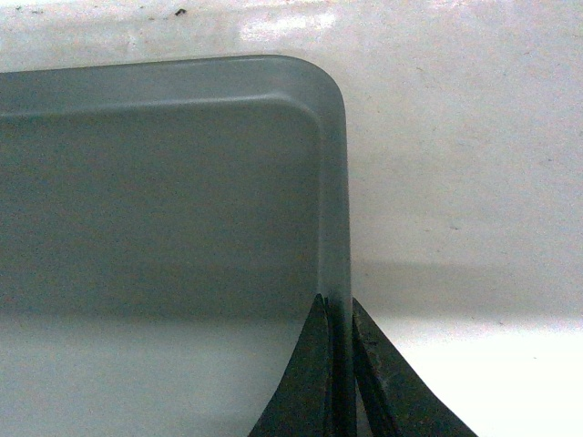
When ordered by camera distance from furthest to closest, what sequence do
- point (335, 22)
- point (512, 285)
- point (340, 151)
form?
point (335, 22)
point (340, 151)
point (512, 285)

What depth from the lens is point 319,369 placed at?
7.2cm

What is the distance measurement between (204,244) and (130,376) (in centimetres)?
4.5

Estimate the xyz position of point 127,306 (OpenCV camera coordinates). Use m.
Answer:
(-0.053, 0.026, 0.113)

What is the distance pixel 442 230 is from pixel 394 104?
0.210 ft

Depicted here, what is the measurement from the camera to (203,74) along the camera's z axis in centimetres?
15.6

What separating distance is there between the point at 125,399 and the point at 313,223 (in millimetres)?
77

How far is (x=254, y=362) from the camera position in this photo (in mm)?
99

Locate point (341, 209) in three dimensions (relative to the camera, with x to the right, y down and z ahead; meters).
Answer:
(0.015, -0.005, 0.122)

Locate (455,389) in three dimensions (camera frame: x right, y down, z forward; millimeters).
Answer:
(45, 47, 103)

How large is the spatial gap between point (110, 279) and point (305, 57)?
13.2cm

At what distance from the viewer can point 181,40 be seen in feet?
0.66

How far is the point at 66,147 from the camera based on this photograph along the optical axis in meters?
0.16

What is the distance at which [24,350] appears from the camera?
0.357ft

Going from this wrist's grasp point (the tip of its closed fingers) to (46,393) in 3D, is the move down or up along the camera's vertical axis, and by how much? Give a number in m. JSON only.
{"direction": "down", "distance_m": 0.025}

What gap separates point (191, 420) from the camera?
0.312 feet

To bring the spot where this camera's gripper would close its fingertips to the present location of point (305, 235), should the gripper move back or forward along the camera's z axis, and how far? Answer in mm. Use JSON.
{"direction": "forward", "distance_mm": 23}

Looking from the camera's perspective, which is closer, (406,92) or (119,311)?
(119,311)

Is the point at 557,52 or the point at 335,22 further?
the point at 335,22

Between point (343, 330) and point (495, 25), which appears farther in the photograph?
point (495, 25)

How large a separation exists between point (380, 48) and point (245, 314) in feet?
0.47

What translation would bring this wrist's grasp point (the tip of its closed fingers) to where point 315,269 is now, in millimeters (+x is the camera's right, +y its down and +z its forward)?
(-3, -8, 16)

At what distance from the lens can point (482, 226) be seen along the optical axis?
0.12 meters

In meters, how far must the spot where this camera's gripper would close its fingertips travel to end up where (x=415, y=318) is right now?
0.03

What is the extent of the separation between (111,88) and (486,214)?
165 mm

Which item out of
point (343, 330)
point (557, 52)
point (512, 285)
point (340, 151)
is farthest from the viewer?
point (557, 52)

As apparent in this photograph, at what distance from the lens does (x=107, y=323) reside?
111 millimetres
